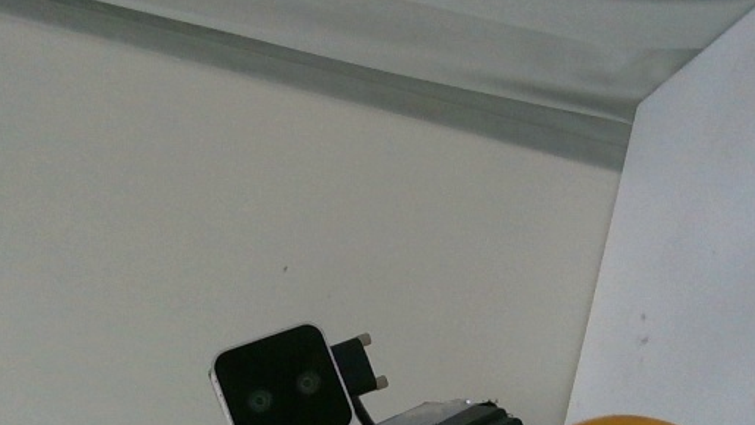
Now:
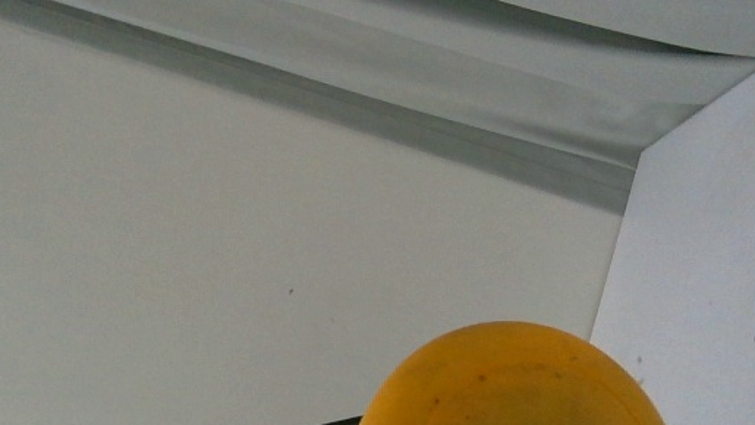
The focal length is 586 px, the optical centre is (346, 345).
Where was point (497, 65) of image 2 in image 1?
[483, 20]
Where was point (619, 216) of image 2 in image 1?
[617, 173]
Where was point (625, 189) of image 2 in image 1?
[620, 144]
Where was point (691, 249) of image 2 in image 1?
[692, 200]
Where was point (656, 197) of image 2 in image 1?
[654, 149]
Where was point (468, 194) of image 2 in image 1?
[461, 158]
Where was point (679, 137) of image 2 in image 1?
[676, 85]
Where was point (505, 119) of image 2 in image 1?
[494, 78]
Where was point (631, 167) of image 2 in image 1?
[627, 121]
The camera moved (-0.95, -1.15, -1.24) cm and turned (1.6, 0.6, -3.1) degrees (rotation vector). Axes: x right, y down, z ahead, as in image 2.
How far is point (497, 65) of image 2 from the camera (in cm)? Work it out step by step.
In image 1: (483, 20)
Lens distortion: small
Corrected for the turn = (483, 20) rotated by (-1.6, -0.6, 3.1) degrees = (491, 49)
Disparity in y = 49 - 65 = -16 px
Pixels from centre = 49 - 345 = -296 px
Depth = (focal length * move down - pixels from centre * move ahead) / disparity = (586 * (-1.15) - (-296) * (-1.24)) / (-16) = (-673.9 - 367.04) / (-16) = -1040.94 / (-16) = 65.1 cm
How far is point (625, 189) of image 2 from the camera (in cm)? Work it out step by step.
In image 1: (620, 144)
Lens distortion: small
Corrected for the turn = (620, 144) rotated by (-1.6, -0.6, 3.1) degrees = (620, 178)
Disparity in y = 178 - 189 = -11 px
Pixels from centre = 178 - 345 = -167 px
Depth = (focal length * move down - pixels from centre * move ahead) / disparity = (586 * (-1.15) - (-167) * (-1.24)) / (-11) = (-673.9 - 207.08) / (-11) = -880.98 / (-11) = 80.1 cm
